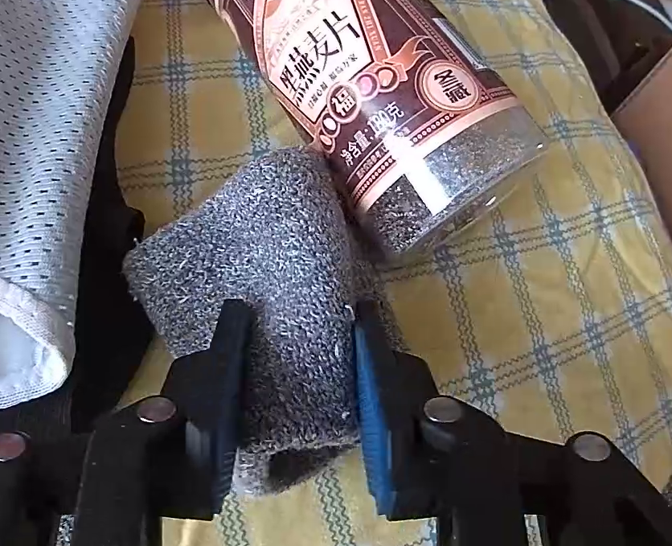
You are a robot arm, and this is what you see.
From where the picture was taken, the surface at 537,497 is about seven centimetres away.
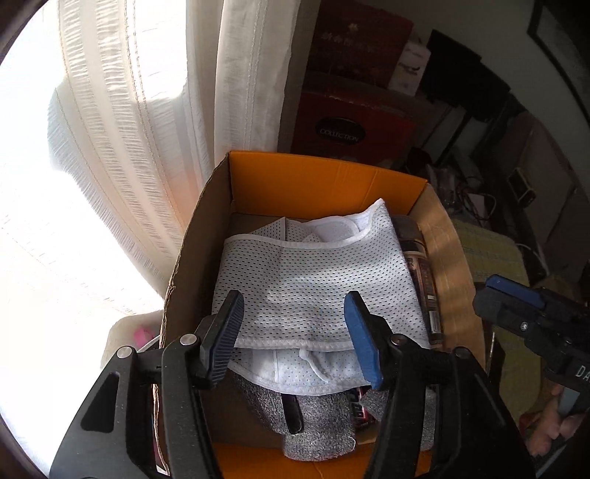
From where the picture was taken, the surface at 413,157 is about eighty-two centimetres away.
